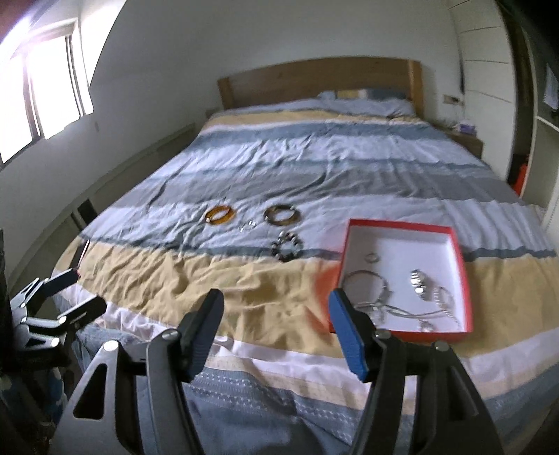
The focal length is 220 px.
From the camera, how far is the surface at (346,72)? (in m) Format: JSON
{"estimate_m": 1.326}
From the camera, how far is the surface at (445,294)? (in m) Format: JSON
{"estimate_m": 0.248}
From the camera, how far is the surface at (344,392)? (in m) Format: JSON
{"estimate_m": 0.184}
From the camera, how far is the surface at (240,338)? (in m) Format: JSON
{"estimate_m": 0.268}
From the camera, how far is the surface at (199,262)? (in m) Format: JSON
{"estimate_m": 0.411}
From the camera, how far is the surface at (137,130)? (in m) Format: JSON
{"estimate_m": 1.366}
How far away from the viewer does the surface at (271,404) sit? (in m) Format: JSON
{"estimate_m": 0.188}
